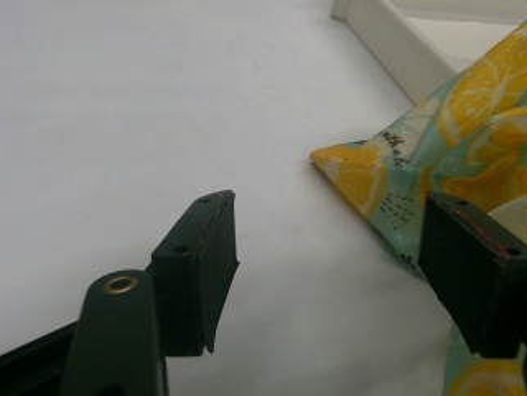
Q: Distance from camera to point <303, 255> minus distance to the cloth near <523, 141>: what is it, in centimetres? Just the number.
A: 3.3
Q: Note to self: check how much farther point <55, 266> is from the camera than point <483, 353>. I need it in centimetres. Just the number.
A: 6.0
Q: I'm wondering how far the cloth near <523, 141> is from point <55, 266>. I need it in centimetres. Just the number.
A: 16.5
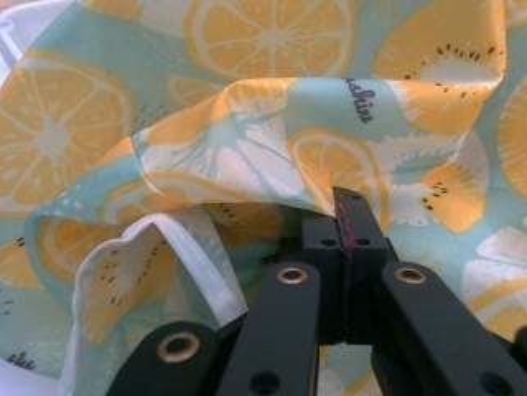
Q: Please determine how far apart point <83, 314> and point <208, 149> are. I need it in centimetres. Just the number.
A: 5.1
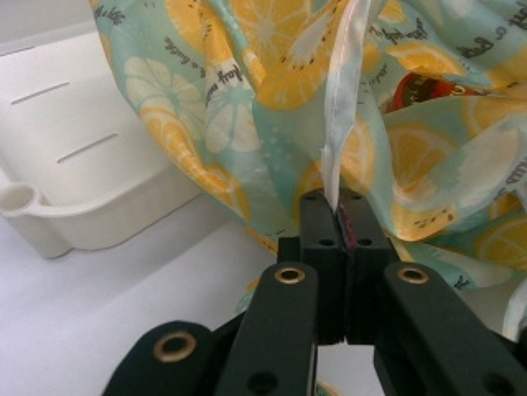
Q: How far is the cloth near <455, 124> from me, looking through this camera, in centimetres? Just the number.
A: 11.6
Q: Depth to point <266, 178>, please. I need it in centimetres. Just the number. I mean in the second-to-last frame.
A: 9.2
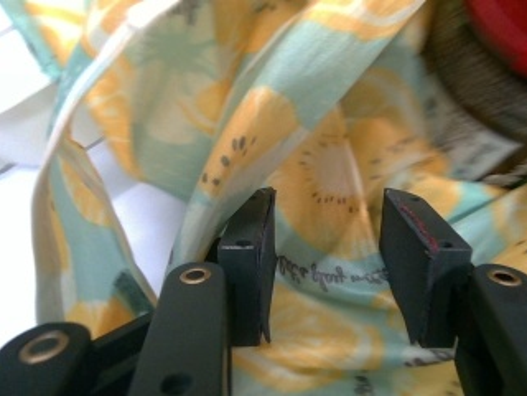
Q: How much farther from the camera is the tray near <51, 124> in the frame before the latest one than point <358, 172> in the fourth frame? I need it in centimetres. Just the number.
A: 12.4
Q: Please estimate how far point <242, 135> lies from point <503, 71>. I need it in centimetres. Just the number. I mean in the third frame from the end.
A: 9.3
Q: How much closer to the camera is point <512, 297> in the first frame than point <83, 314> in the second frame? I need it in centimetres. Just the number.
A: 2.6
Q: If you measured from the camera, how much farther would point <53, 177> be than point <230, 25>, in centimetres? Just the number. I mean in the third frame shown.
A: 5.3
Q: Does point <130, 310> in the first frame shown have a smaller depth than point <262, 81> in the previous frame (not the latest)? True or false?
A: True.
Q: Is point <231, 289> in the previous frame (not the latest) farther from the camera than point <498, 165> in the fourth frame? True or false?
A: True.
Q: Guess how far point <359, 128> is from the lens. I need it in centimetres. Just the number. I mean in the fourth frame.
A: 11.6
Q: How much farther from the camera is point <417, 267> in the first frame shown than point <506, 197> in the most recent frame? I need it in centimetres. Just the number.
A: 5.0
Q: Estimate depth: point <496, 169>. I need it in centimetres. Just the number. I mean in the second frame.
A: 12.9
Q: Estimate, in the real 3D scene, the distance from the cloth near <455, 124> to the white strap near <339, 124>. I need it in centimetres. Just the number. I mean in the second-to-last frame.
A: 5.1
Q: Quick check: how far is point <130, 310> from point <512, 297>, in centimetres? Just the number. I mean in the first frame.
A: 7.0
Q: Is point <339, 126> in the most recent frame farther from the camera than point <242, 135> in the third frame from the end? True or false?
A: True.
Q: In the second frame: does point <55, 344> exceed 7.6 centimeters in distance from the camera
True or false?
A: True.
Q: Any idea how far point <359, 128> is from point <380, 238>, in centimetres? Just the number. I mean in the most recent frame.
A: 3.9
